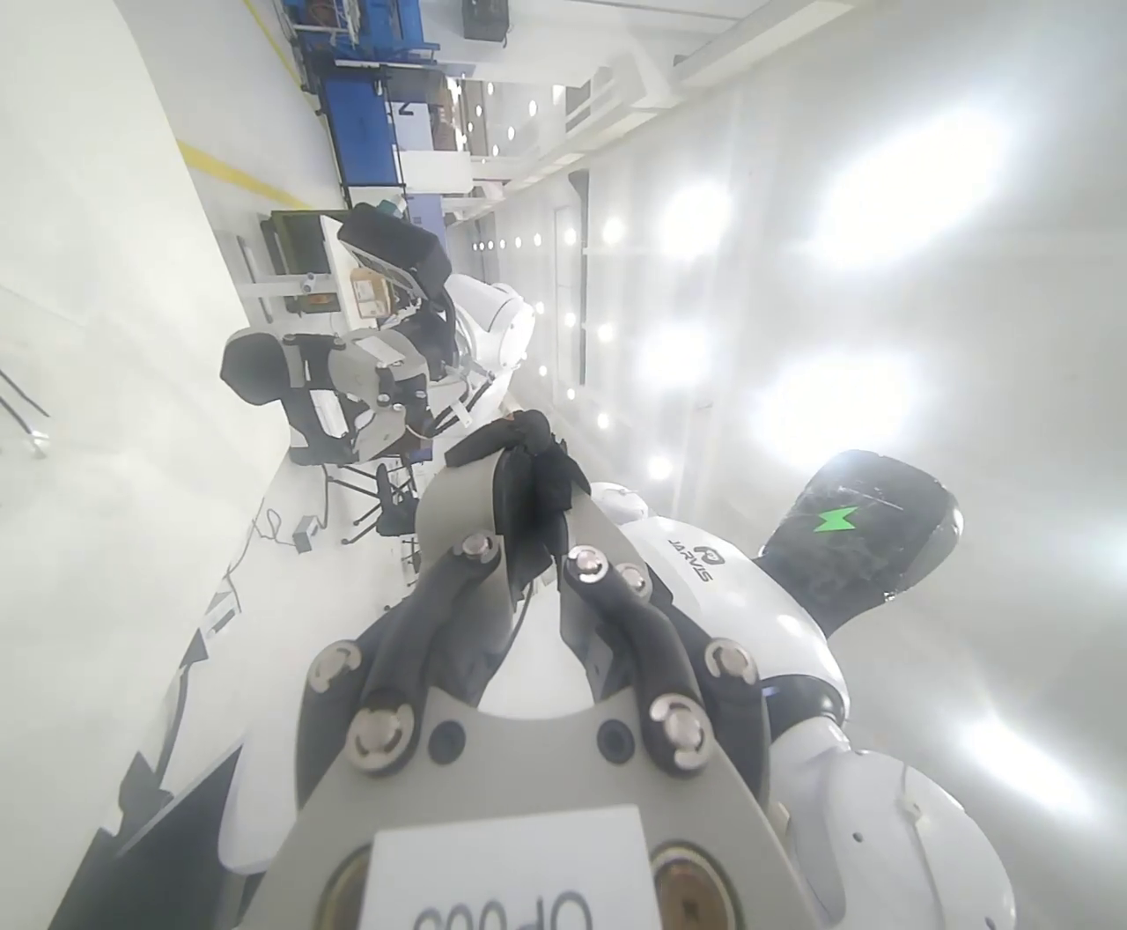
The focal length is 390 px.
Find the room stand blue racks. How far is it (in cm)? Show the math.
Position in the image: (365, 151)
Endpoints: (320, 105), (436, 63)
Apparent span = √((436 − 320)² + (105 − 63)²) = 123 px
Physical span ≈ 162.4 cm
Distance from the camera = focal length × physical span ÷ apparent span = 390 × 162.4 ÷ 123 = 514.9 cm
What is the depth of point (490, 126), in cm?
675.9
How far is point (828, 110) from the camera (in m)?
4.550
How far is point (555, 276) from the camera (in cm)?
789.1
